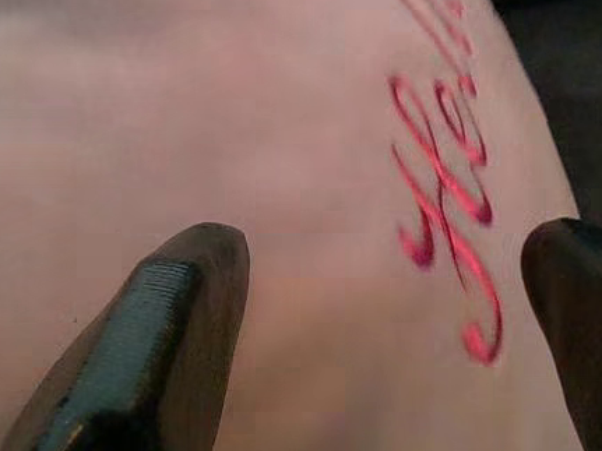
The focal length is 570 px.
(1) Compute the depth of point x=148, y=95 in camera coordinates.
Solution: 4.5 in
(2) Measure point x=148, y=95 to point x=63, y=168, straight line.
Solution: 0.9 in
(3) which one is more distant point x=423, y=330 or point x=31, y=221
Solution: point x=423, y=330
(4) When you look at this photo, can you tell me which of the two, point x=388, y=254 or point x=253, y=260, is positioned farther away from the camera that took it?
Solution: point x=388, y=254
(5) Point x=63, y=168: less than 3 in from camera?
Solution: no
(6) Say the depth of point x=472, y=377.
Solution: 5.4 in
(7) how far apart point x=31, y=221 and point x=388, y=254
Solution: 3.0 in
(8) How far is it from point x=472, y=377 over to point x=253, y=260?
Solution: 2.6 in
